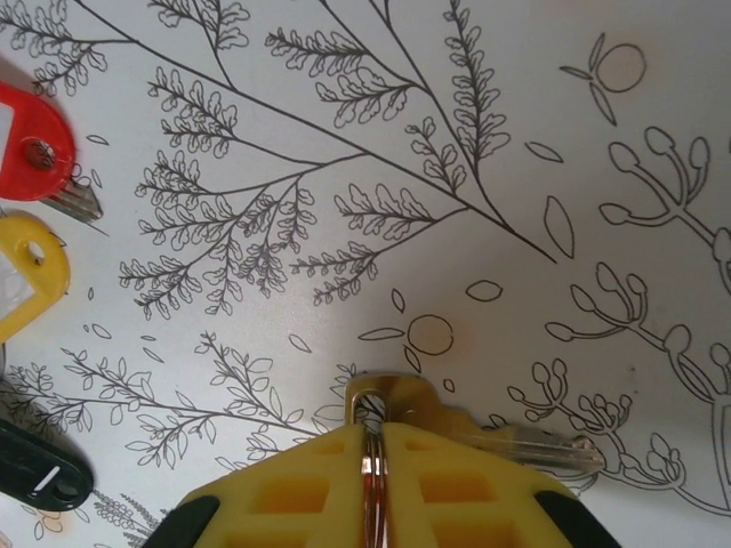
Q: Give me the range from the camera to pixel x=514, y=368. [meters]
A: 0.087 m, roughly.
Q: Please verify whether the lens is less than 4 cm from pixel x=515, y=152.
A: No
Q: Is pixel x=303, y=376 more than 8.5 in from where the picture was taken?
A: No
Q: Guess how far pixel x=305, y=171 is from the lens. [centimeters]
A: 8.3 cm.
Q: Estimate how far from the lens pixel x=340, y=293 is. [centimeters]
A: 8.9 cm from the camera.
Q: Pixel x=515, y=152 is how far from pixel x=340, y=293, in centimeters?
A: Roughly 4.2 cm in a straight line.
